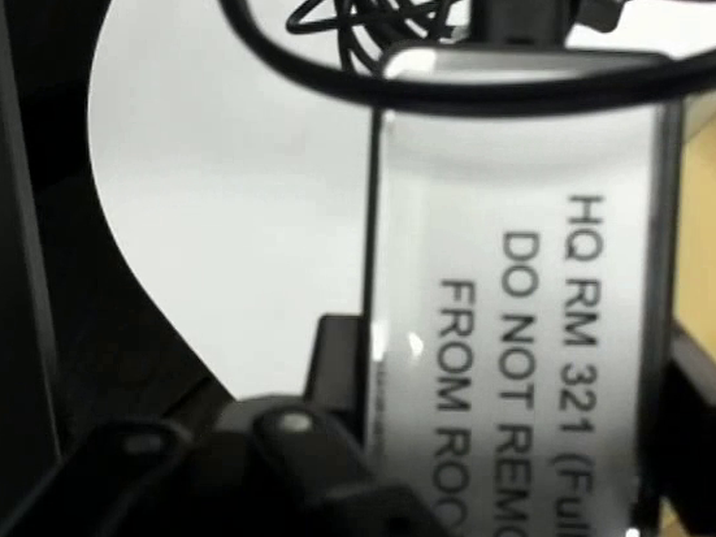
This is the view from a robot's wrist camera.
[request] Compare the point at (178,375) with the point at (442,349): which one is closer to the camera?
[reply] the point at (442,349)
[request] Find how much deeper the point at (261,312) is than the point at (14,328) in this image.
[reply] 92 millimetres
[request] How far does the point at (144,70) lie from the point of view of this shot?
[reply] 482 millimetres
[request] Camera distance of the point at (702,142)?
[reply] 467 millimetres
